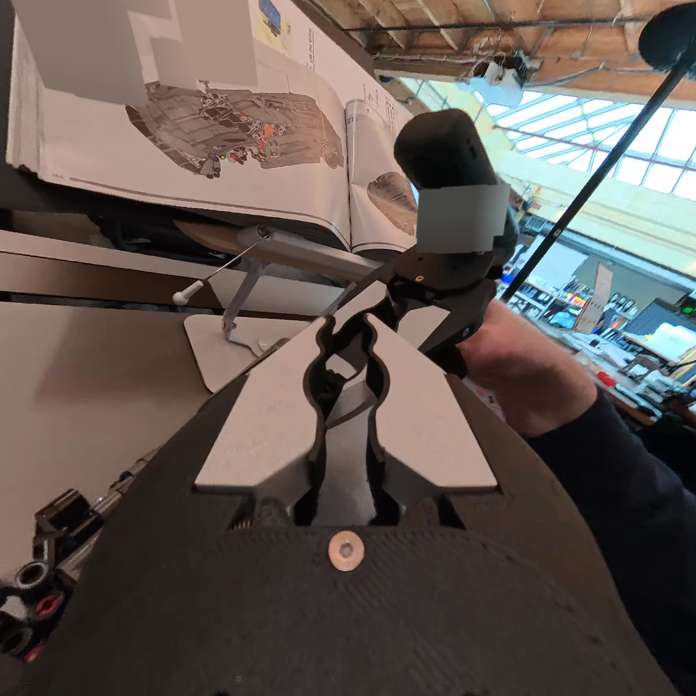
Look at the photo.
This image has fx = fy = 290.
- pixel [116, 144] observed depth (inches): 8
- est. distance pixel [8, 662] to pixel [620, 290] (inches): 272
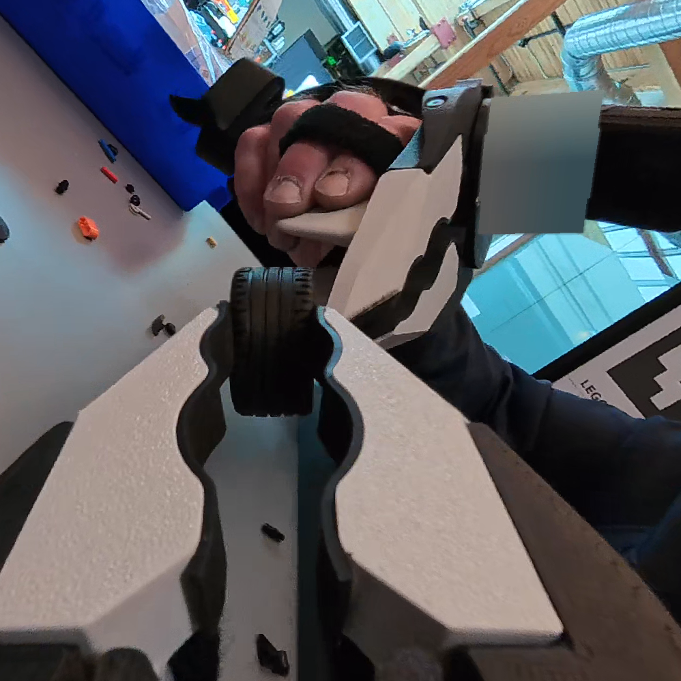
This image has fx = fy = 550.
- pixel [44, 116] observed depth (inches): 16
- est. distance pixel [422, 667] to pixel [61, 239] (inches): 13
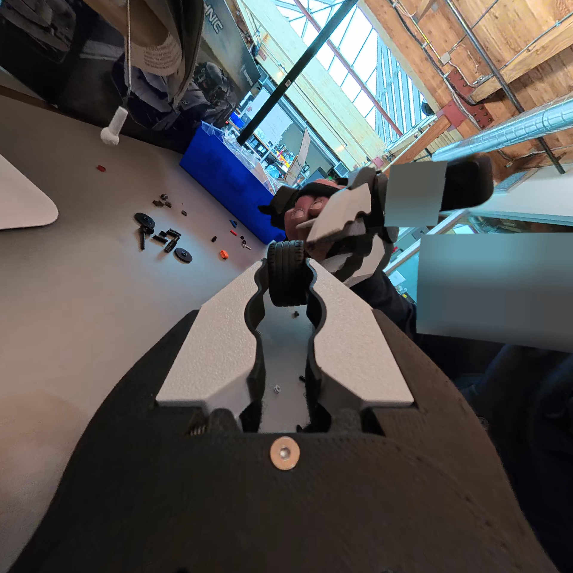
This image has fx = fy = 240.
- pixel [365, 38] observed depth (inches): 179
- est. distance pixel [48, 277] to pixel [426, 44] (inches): 187
